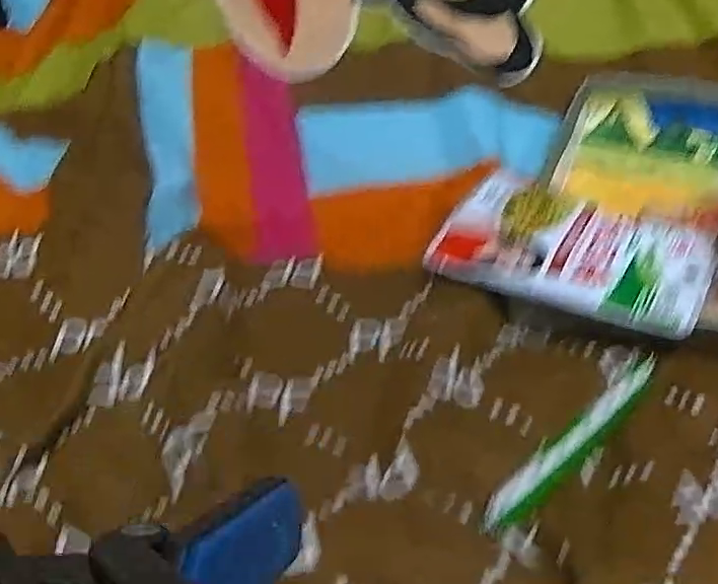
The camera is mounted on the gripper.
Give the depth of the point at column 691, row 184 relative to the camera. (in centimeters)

49.2 cm

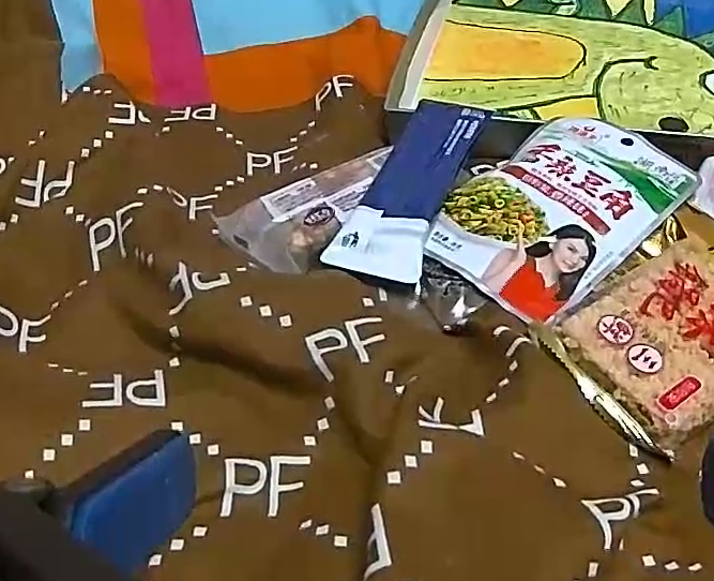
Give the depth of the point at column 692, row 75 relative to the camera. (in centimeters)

52.6 cm

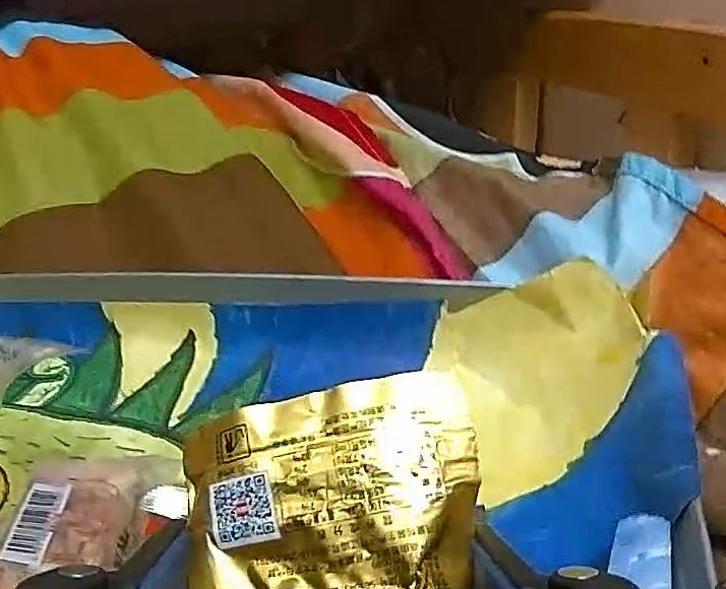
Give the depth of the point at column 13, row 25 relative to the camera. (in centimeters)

48.3 cm

